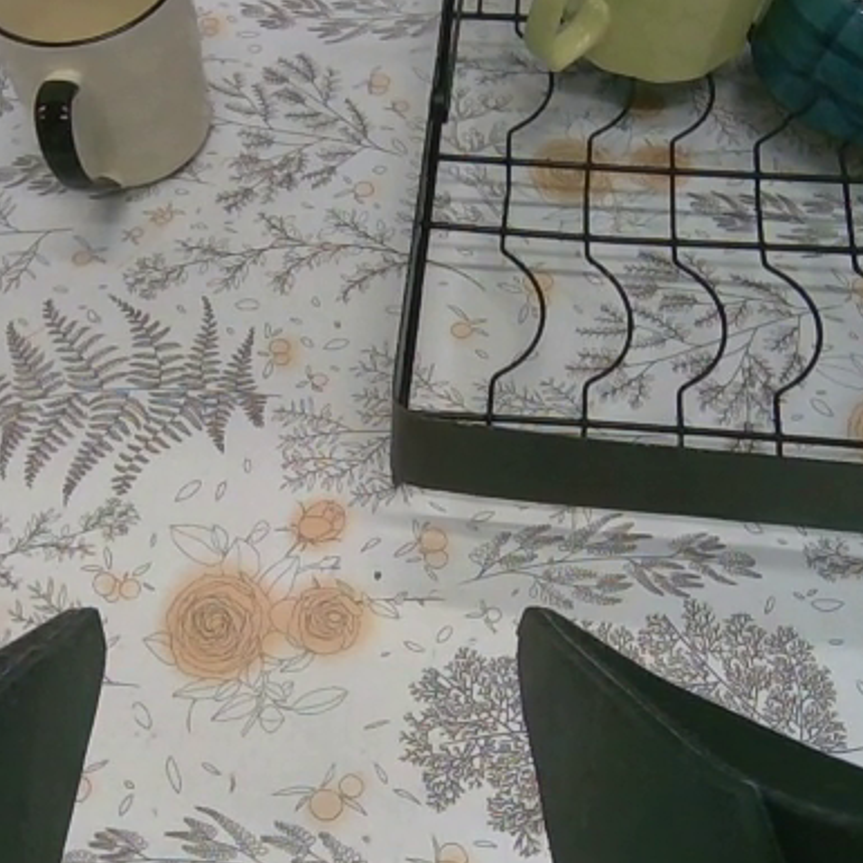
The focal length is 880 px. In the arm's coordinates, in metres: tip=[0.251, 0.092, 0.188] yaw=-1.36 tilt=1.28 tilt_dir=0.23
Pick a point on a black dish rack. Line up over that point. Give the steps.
Black dish rack: at (574, 449)
Spot straight below the gripper: (347, 769)
Offset right in the image ≈ 0.076 m
Offset up in the image ≈ 0.089 m
Image right, in the arm's axes = (cos(yaw), sin(yaw)) = (cos(-1.36), sin(-1.36)) = (0.209, -0.978)
Image up, in the arm's axes = (-sin(yaw), cos(yaw)) = (0.978, 0.209)
Move = offset right * image right + offset up * image up = 0.076 * (0.209, -0.978) + 0.089 * (0.978, 0.209) = (0.103, -0.056) m
New position = tip + move = (0.251, 0.092) + (0.103, -0.056) = (0.354, 0.036) m
Distance to move = sqrt(0.103^2 + (-0.056)^2) = 0.117 m
Lined up to begin with (within 0.02 m)? 0.117 >= 0.02, so no
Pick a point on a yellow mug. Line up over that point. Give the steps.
Yellow mug: at (660, 25)
Spot straight below the gripper: (347, 769)
Offset right in the image ≈ 0.138 m
Offset up in the image ≈ 0.295 m
Image right, in the arm's axes = (cos(yaw), sin(yaw)) = (cos(-1.36), sin(-1.36)) = (0.209, -0.978)
Image up, in the arm's axes = (-sin(yaw), cos(yaw)) = (0.978, 0.209)
Move = offset right * image right + offset up * image up = 0.138 * (0.209, -0.978) + 0.295 * (0.978, 0.209) = (0.317, -0.073) m
New position = tip + move = (0.251, 0.092) + (0.317, -0.073) = (0.568, 0.019) m
Distance to move = sqrt(0.317^2 + (-0.073)^2) = 0.325 m
Lined up to begin with (within 0.02 m)? 0.325 >= 0.02, so no
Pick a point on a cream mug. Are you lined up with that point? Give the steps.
Cream mug: at (97, 45)
Spot straight below the gripper: (347, 769)
Offset right in the image ≈ -0.090 m
Offset up in the image ≈ 0.261 m
Image right, in the arm's axes = (cos(yaw), sin(yaw)) = (cos(-1.36), sin(-1.36)) = (0.209, -0.978)
Image up, in the arm's axes = (-sin(yaw), cos(yaw)) = (0.978, 0.209)
Move = offset right * image right + offset up * image up = -0.090 * (0.209, -0.978) + 0.261 * (0.978, 0.209) = (0.236, 0.143) m
New position = tip + move = (0.251, 0.092) + (0.236, 0.143) = (0.487, 0.235) m
Distance to move = sqrt(0.236^2 + 0.143^2) = 0.276 m
Lined up (within 0.02 m)? 0.276 >= 0.02, so no
